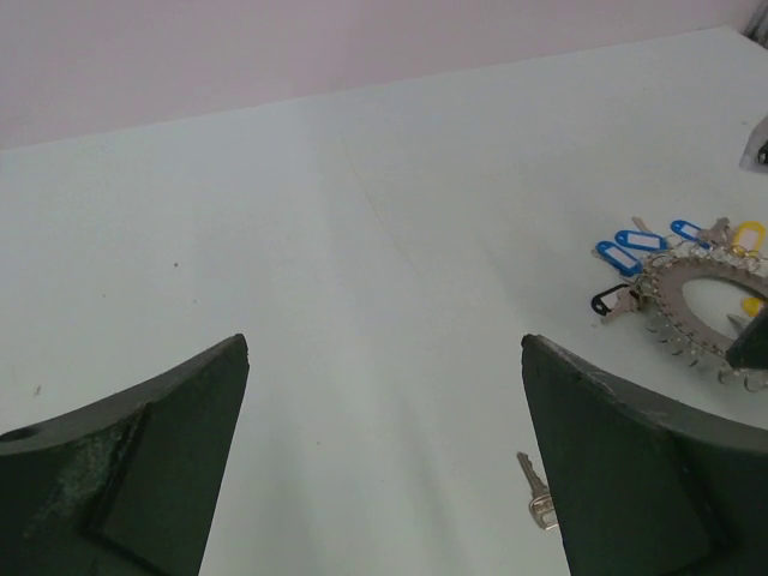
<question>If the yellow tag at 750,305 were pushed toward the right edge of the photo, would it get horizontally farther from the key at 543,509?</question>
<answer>yes</answer>
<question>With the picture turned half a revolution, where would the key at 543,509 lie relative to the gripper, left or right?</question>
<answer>left</answer>
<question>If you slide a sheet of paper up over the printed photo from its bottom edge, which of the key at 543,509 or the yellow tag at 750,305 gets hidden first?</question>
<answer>the key</answer>
